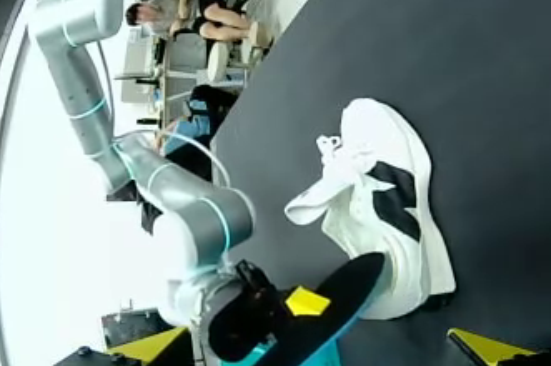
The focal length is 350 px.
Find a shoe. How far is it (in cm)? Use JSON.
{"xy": [368, 195], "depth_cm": 39.1}
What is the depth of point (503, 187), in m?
0.336
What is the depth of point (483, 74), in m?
0.345
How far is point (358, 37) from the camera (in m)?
0.525
